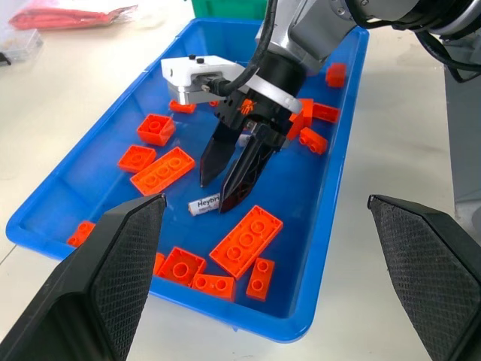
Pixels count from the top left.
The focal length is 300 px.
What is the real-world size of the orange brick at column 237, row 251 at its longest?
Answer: ~5.8 centimetres.
